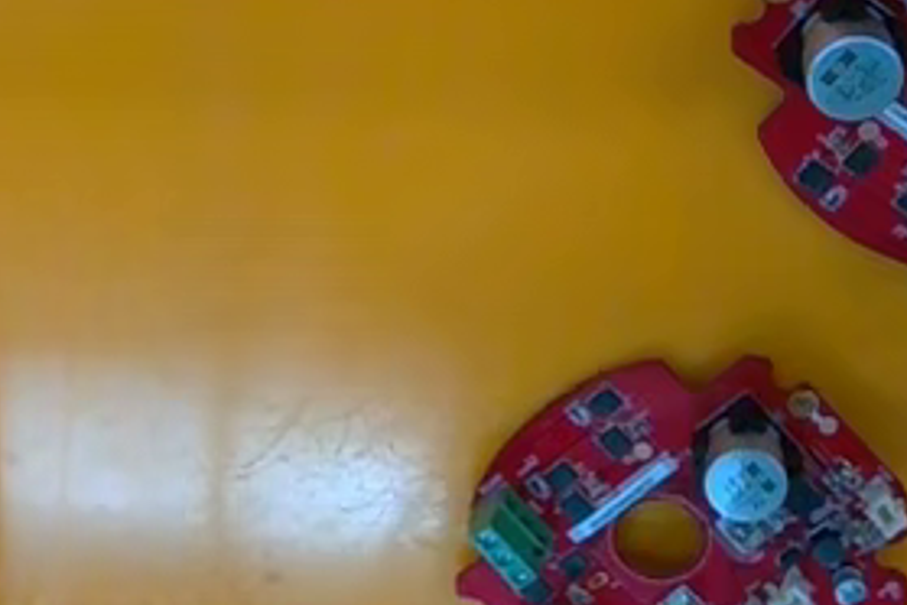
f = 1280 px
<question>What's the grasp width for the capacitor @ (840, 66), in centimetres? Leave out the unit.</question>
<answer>1.6</answer>
